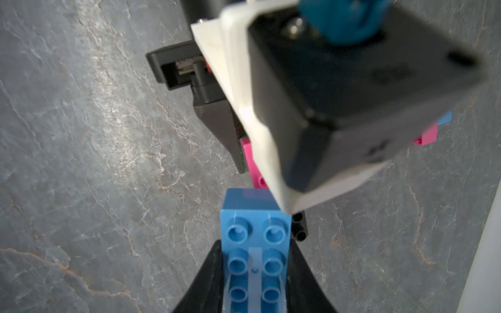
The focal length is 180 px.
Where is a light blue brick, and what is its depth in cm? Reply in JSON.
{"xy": [254, 223], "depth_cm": 7.7}
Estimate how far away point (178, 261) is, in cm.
20.6
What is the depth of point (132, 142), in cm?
16.6
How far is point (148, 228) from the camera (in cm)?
18.9
